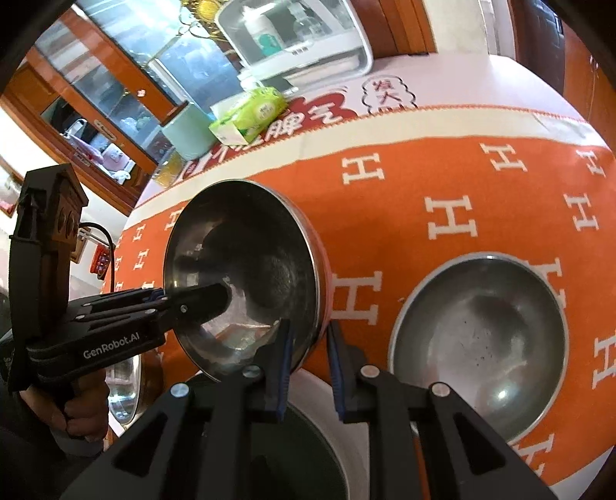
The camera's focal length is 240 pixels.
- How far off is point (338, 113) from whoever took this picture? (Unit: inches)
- The depth is 12.7in.
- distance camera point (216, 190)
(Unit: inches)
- It's 5.4in away.
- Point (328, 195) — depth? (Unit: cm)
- About 24.9cm from the camera.
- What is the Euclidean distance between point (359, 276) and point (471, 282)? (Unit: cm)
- roughly 9.7cm
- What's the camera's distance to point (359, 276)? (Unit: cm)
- Estimated at 19.5cm.
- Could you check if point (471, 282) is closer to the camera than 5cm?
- no
